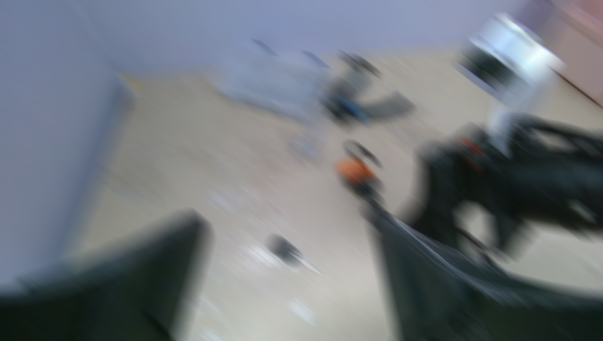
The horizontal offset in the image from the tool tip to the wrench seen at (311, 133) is 2 centimeters right.
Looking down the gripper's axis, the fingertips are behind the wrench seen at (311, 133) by 34 centimeters.
